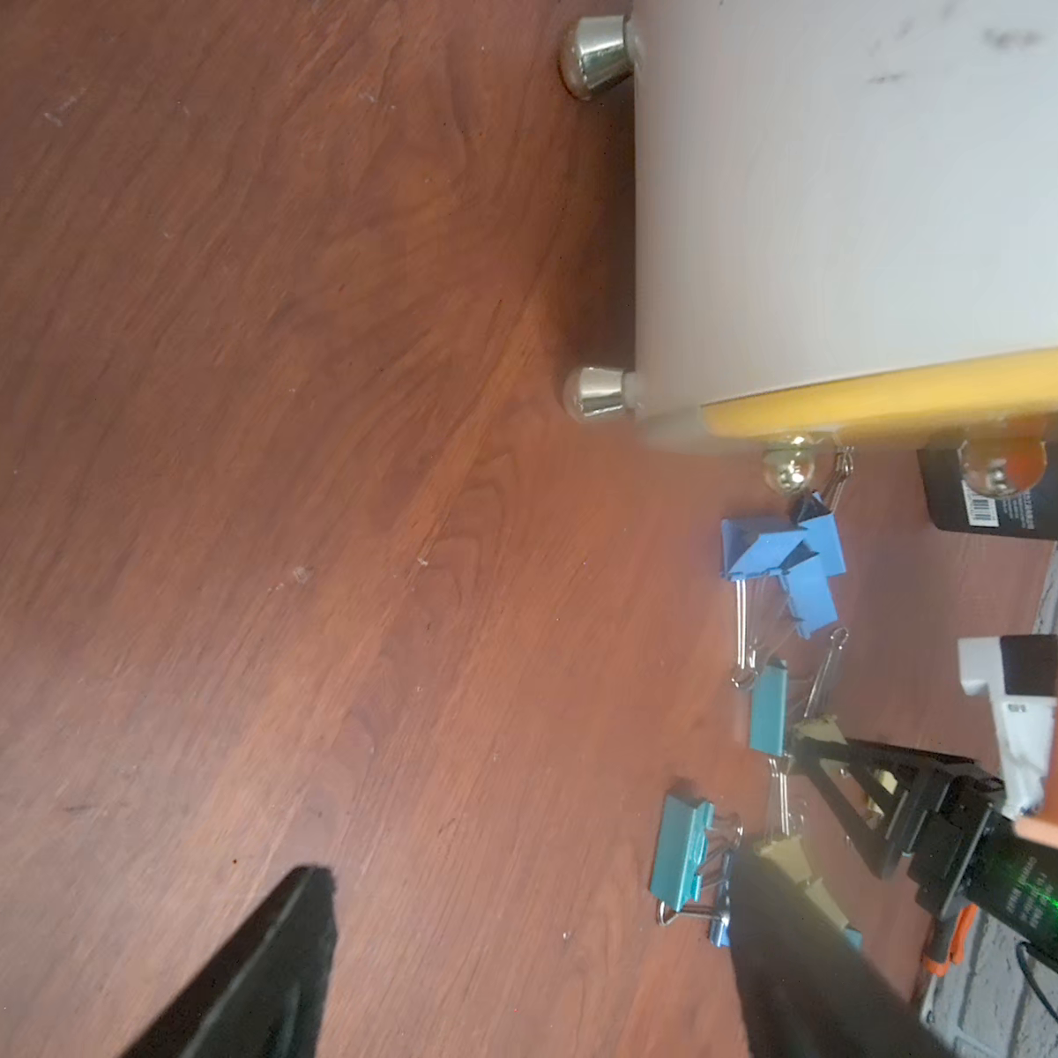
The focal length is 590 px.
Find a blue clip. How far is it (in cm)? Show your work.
Pixel: (770, 689)
Edges: (766, 753), (770, 662)
Apparent size = √((770 - 766)² + (753 - 662)²) = 91 px
True size ≈ 5.3 cm
Distance from the camera = focal length × true size / apparent size = 590 × 5.3 / 91 = 34.4 cm
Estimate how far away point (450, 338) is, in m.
0.222
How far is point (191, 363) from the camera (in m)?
0.173
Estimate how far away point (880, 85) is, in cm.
12.2
